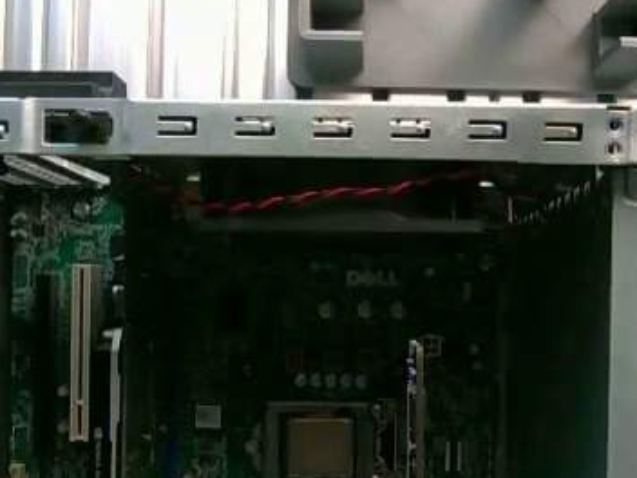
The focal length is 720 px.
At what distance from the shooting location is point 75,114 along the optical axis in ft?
0.690

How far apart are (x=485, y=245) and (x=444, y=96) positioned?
0.272 ft

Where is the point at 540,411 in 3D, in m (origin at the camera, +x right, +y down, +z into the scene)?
(0.096, 0.075, 0.300)

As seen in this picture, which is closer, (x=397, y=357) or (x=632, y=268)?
(x=632, y=268)

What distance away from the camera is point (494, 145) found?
206 mm

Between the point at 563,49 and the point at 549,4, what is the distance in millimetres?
25

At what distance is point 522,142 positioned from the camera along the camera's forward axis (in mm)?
205

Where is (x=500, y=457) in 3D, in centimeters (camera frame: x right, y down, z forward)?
(9.2, 11.0, 35.0)

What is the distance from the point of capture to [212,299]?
1.189ft

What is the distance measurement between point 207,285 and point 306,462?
0.101m

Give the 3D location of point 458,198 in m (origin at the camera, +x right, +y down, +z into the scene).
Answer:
(0.043, -0.012, 0.220)

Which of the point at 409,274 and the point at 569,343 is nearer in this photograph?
the point at 569,343

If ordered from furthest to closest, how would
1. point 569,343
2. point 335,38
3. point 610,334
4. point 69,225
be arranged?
1. point 69,225
2. point 335,38
3. point 569,343
4. point 610,334

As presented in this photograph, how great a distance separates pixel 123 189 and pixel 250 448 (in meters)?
0.140

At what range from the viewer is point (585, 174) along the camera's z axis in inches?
9.61

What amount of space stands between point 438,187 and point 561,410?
0.108 m

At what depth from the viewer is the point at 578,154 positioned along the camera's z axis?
205 mm

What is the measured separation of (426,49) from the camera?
37.7 centimetres

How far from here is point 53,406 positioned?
356mm

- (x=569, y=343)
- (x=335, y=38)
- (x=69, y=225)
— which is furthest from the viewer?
(x=69, y=225)

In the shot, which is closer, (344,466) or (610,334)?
(610,334)

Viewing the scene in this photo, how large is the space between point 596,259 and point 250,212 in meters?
0.112

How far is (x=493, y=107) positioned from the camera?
0.205 m
